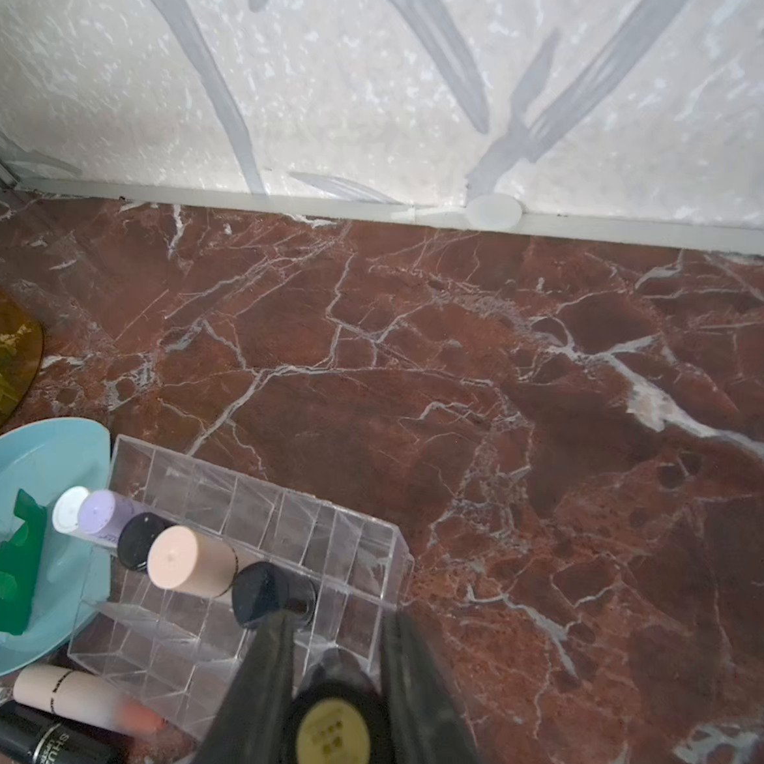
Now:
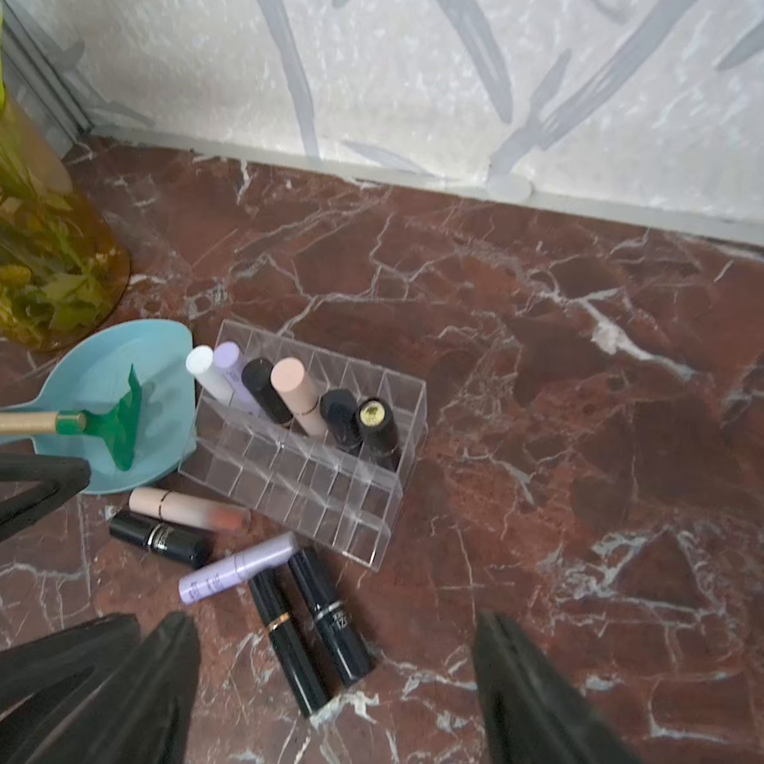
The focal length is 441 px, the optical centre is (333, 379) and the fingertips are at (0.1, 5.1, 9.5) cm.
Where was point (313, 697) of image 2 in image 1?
out of view
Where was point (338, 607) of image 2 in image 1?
out of view
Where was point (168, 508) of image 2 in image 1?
[63, 701]
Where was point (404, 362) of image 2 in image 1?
[376, 457]
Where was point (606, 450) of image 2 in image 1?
[673, 582]
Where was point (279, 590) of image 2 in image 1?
out of view
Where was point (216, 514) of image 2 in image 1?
[125, 709]
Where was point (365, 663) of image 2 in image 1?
out of view
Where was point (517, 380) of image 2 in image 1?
[532, 476]
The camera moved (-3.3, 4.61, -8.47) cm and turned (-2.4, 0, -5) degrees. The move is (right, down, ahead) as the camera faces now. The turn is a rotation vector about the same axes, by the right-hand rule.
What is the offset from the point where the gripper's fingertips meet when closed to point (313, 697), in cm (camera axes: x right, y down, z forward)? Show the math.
In image 1: out of view, so can't triangulate
Depth by eye ≈ 24.8 cm
Right of the camera ≈ -1.1 cm
Down from the camera ≈ 16.7 cm
From the fingertips = (right, down, depth) − fingertips = (-1.1, 16.7, 24.8) − (0.1, 5.1, 9.5) = (-1.2, 11.6, 15.3) cm
Between the fingers? no
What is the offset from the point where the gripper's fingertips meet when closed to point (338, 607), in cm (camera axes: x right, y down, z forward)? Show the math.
In image 1: out of view, so can't triangulate
Depth by eye ≈ 26.4 cm
Right of the camera ≈ 0.3 cm
Down from the camera ≈ 12.8 cm
From the fingertips = (right, down, depth) − fingertips = (0.3, 12.8, 26.4) − (0.1, 5.1, 9.5) = (0.2, 7.7, 16.9) cm
Between the fingers? no
